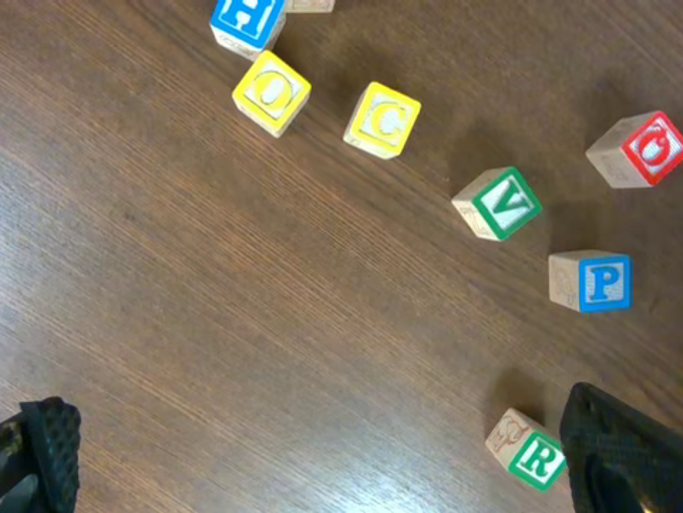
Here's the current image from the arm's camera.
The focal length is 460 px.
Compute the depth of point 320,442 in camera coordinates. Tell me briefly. It's about 29 cm away.
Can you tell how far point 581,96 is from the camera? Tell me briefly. Estimated at 29 cm.
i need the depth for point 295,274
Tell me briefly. The depth is 28 cm.
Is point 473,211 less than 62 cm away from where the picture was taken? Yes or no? yes
